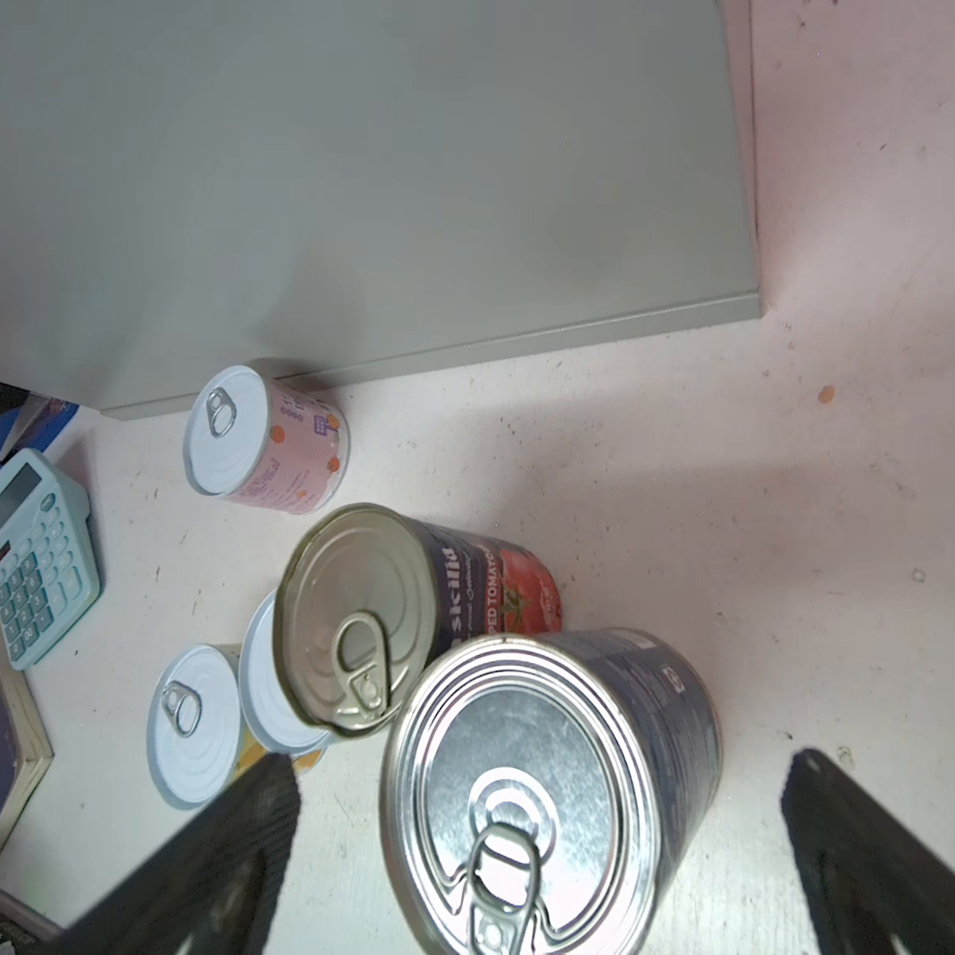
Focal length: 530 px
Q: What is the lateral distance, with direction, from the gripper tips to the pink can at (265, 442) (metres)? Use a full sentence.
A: Measured left/right from the fingertips, the pink can at (265, 442) sits 0.148 metres to the left.
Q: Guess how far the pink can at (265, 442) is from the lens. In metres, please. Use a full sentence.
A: The pink can at (265, 442) lies at roughly 0.297 metres from the camera.
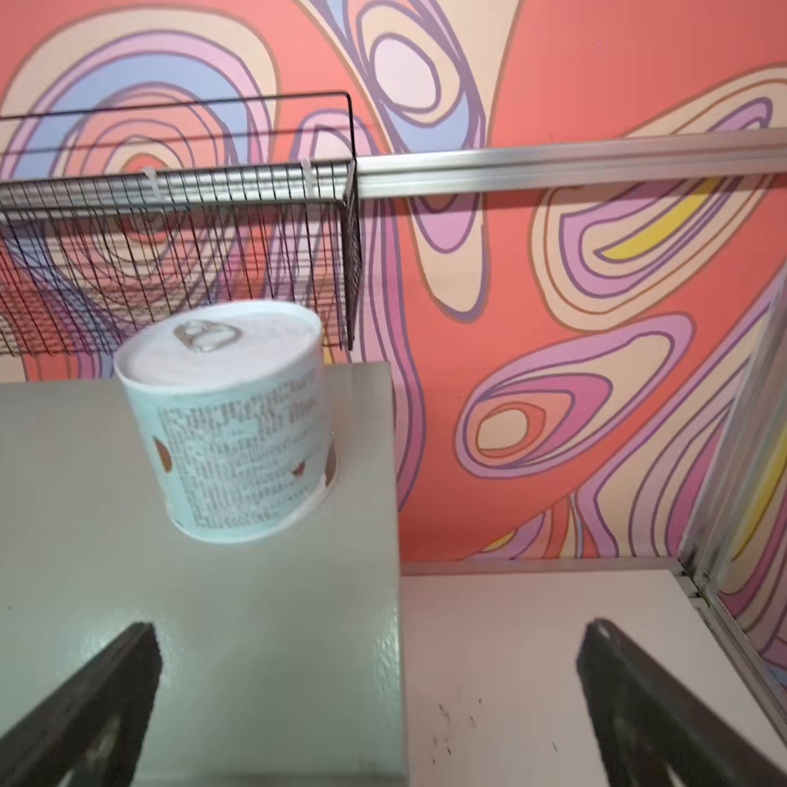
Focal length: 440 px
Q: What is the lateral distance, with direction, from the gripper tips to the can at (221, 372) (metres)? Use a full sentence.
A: Measured left/right from the fingertips, the can at (221, 372) sits 0.046 metres to the left.
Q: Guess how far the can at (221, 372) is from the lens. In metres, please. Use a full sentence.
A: The can at (221, 372) lies at roughly 0.144 metres from the camera.
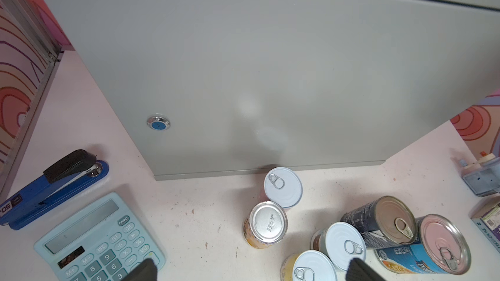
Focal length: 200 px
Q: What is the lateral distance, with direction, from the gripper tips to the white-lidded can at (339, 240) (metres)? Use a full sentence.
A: Measured left/right from the fingertips, the white-lidded can at (339, 240) sits 0.154 metres to the right.
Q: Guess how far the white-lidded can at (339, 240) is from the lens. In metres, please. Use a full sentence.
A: The white-lidded can at (339, 240) lies at roughly 0.341 metres from the camera.
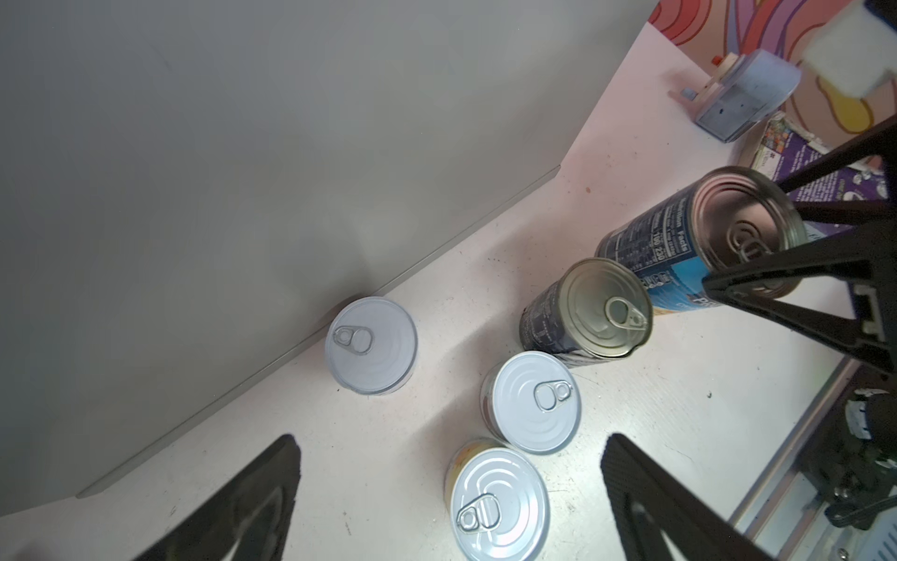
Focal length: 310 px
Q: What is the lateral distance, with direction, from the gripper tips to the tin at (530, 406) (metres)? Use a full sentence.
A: Measured left/right from the fingertips, the tin at (530, 406) sits 0.067 metres to the right.
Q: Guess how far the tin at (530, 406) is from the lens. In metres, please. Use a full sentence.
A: The tin at (530, 406) lies at roughly 0.255 metres from the camera.
